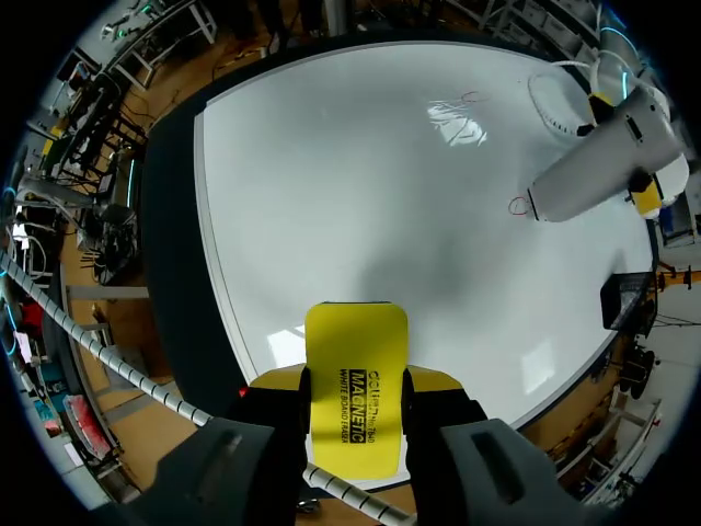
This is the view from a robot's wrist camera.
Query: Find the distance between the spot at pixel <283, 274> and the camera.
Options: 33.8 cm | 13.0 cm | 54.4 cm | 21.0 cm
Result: 21.0 cm
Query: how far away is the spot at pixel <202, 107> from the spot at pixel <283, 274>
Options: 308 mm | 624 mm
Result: 308 mm
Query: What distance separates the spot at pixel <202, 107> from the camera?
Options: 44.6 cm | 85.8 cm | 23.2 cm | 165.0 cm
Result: 23.2 cm
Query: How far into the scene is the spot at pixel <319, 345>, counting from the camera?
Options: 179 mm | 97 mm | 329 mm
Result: 97 mm
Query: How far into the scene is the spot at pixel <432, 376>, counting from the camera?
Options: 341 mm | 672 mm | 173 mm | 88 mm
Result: 88 mm
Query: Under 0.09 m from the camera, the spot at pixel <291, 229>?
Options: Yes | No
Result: No
